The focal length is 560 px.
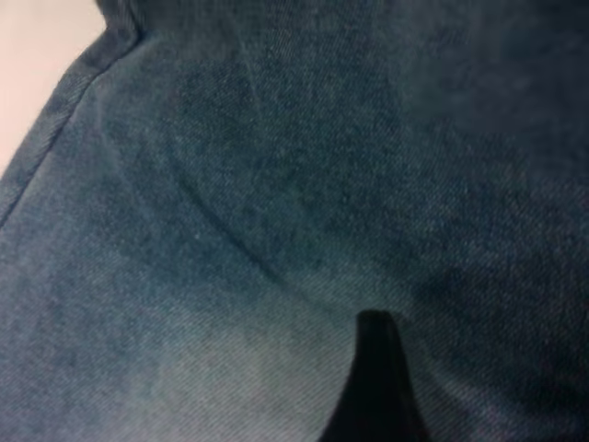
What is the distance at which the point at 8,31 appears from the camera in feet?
0.74

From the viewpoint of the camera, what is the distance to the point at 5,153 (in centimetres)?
21.4

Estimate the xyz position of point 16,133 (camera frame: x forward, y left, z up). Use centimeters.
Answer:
(21.4, 10.7, 3.5)

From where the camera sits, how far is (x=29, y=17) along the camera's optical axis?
224mm

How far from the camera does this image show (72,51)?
0.21 meters

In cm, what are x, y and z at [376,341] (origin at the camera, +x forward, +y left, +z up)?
(10.9, -1.5, -2.2)

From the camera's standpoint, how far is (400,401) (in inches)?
3.52

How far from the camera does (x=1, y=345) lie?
0.582 feet

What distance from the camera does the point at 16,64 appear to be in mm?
221

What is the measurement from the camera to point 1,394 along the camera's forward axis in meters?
0.17

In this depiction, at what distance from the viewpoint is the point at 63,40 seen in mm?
216
